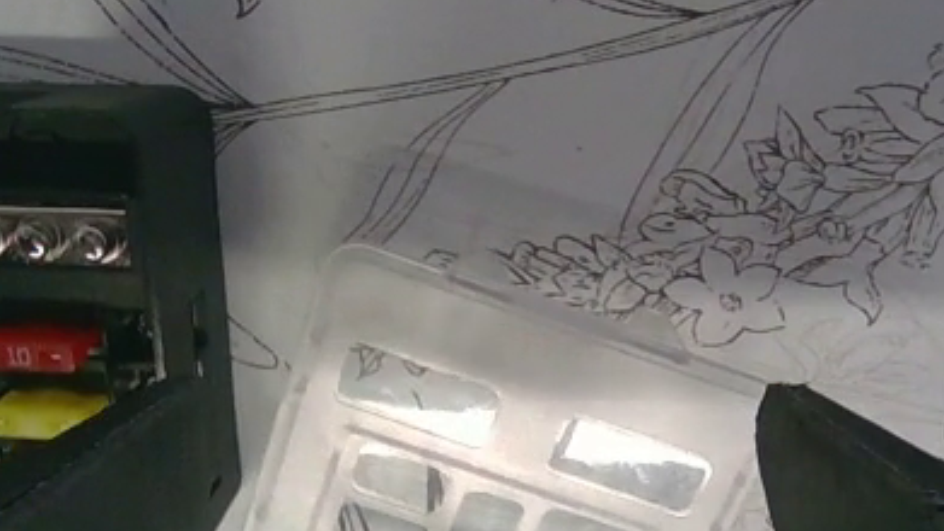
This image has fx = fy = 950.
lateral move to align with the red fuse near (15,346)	left 74 millimeters
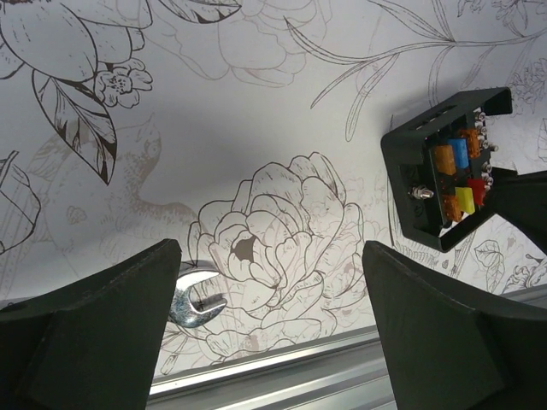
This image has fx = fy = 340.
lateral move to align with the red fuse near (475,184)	right 144 millimeters
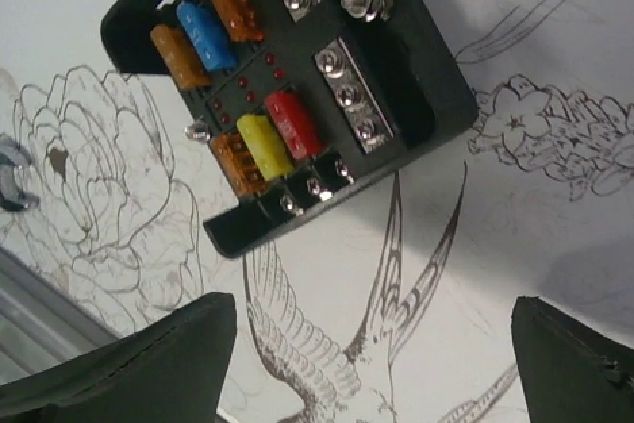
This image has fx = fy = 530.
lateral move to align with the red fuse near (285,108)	left 21 millimeters
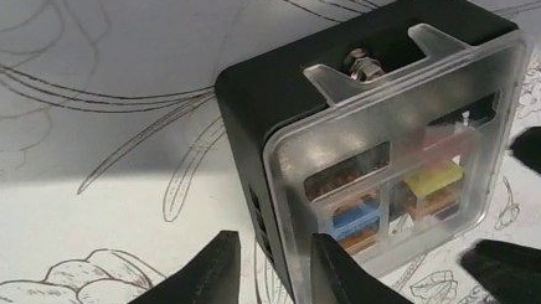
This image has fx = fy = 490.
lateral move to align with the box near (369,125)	right 31 millimeters
